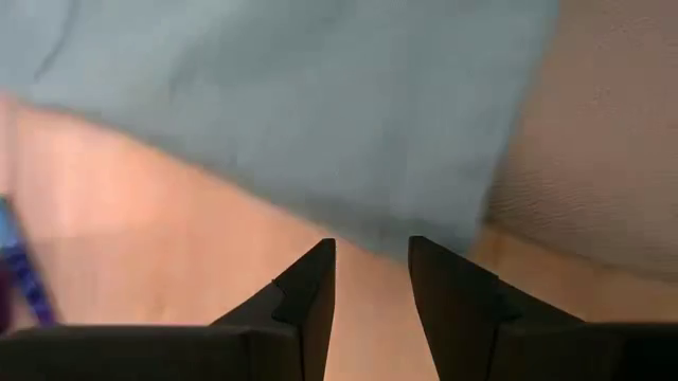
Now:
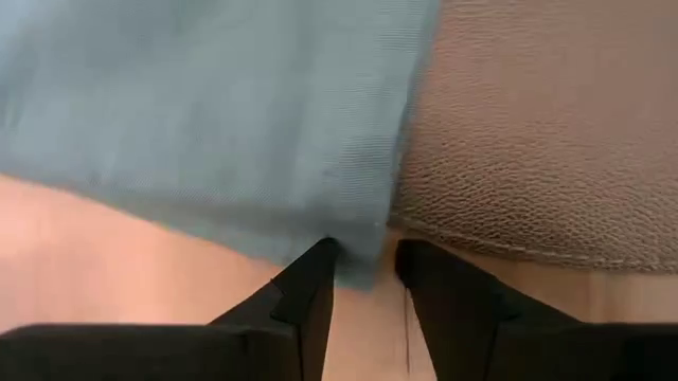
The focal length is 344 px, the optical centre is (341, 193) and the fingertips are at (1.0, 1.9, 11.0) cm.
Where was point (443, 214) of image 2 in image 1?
[535, 216]
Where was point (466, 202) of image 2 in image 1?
[557, 209]
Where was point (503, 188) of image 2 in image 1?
[590, 203]
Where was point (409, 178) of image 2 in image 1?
[509, 182]
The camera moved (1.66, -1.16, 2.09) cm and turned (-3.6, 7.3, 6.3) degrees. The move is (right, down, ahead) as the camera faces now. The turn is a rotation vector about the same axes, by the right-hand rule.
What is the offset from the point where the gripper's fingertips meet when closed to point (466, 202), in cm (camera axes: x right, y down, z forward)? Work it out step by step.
In image 1: (557, 209)
Lens distortion: small
Corrected for the turn = (557, 209) rotated by (3.6, -7.3, -6.3) degrees = (500, 167)
Shift in y = 167 - 202 = -35 px
Pixels from centre = 167 - 193 = -26 px
Depth = (focal length × move down - pixels from centre × move ahead) / shift = (344 × (-1.16) - (-26) × 2.09) / (-35) = (-399.04 - (-54.34)) / (-35) = -344.7 / (-35) = 9.8 cm
Right of the camera = (x - centre x) × depth / focal length = (466 - 341) × 9.8 / 344 = 3.6 cm
Down from the camera = (y - centre y) × depth / focal length = (202 - 193) × 9.8 / 344 = 0.3 cm
Offset = (right, down, depth) - fingertips = (3.6, 0.3, 9.8) - (1.0, 1.9, 11.0) = (2.6, -1.6, -1.2) cm
If I closed now, would that point be between the fingertips? no
